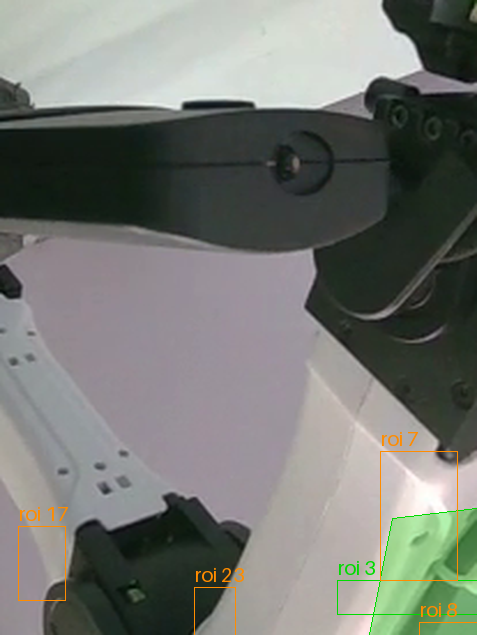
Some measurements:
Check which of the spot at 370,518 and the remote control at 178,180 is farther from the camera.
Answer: spot at 370,518
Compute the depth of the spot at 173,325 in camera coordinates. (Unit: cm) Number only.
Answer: 88.3
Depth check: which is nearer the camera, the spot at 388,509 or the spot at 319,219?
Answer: spot at 319,219
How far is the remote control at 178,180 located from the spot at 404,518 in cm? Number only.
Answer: 19.9
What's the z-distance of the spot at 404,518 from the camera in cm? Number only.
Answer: 26.0
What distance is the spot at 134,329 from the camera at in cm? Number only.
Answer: 89.1
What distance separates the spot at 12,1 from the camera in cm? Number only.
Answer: 45.4
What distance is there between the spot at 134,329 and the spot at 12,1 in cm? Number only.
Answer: 47.3
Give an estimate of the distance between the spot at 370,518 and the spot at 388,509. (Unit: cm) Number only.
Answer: 0.9
